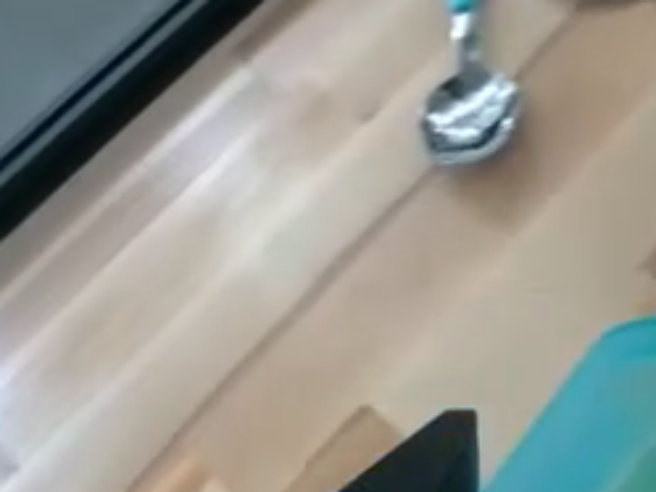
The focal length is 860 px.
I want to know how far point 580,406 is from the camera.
21.1 cm from the camera.
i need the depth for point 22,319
I'd say 37.5 cm.
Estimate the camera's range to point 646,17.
That's 32.9 cm.
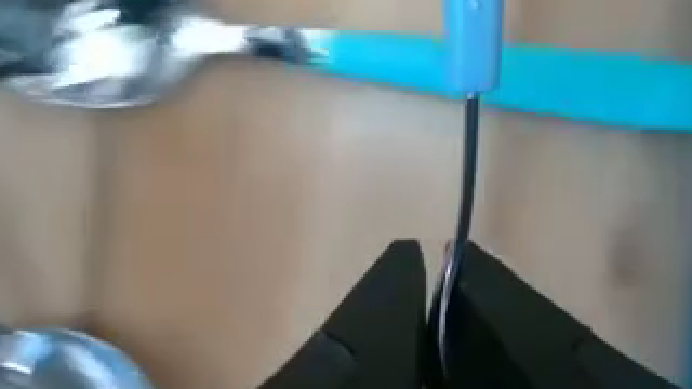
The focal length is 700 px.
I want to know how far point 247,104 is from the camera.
17.1 cm from the camera.
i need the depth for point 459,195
I'd say 18.6 cm.
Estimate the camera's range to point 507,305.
That's 8.2 cm.
